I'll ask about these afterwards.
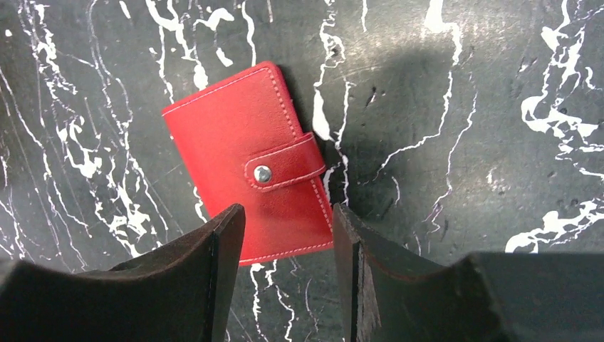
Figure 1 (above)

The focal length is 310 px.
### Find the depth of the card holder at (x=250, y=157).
Maybe 16.4 centimetres.

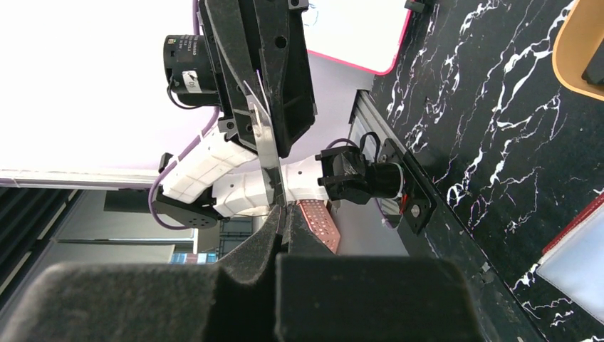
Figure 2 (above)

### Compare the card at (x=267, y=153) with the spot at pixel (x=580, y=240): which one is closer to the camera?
It looks like the card at (x=267, y=153) is nearer.

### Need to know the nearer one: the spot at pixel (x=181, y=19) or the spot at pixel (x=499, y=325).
The spot at pixel (x=499, y=325) is closer.

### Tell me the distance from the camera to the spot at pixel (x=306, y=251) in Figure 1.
17.7 centimetres.

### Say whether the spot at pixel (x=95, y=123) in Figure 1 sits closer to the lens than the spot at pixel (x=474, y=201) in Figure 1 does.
No

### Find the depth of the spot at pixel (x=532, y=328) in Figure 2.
The spot at pixel (x=532, y=328) in Figure 2 sits about 29.2 centimetres away.

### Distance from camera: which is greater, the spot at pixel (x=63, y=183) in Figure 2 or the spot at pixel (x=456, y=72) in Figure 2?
The spot at pixel (x=63, y=183) in Figure 2 lies farther out.

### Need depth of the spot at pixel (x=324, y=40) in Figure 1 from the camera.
Maybe 15.4 centimetres.

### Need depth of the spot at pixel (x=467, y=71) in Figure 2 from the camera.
Estimated at 39.4 centimetres.

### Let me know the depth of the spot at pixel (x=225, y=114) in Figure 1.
That's 16.1 centimetres.

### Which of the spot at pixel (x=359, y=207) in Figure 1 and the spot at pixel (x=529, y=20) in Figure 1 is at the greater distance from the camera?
The spot at pixel (x=359, y=207) in Figure 1, it's more distant.

